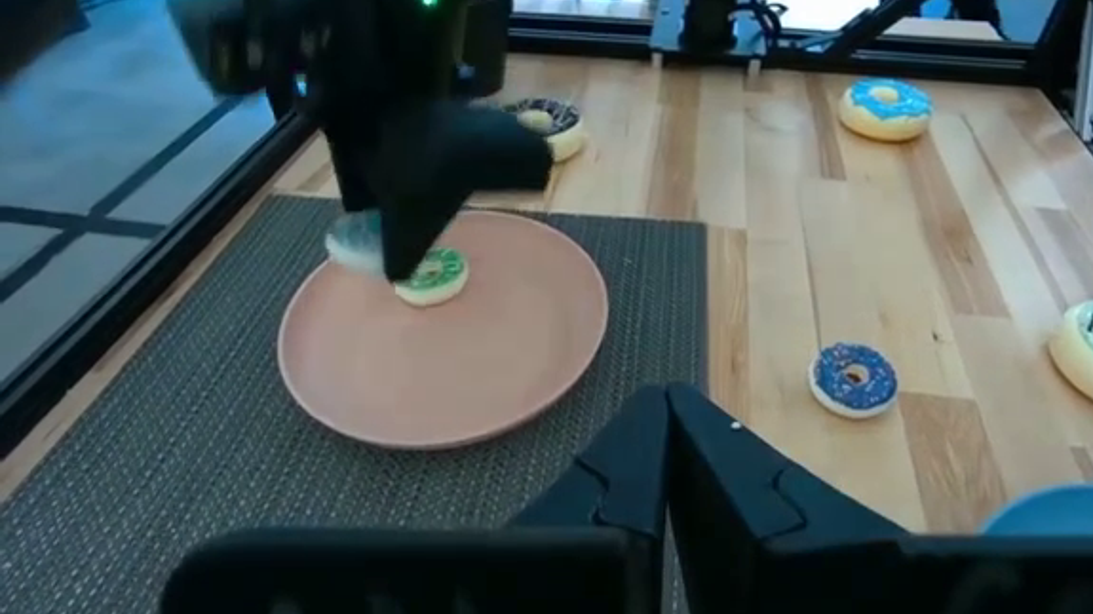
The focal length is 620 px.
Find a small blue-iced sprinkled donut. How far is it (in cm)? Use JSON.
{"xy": [850, 375], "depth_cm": 36.1}
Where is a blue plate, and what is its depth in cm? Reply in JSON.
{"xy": [1071, 510], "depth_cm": 28.8}
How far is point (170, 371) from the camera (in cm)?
37.1
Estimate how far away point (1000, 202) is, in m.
0.511
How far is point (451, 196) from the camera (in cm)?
23.1
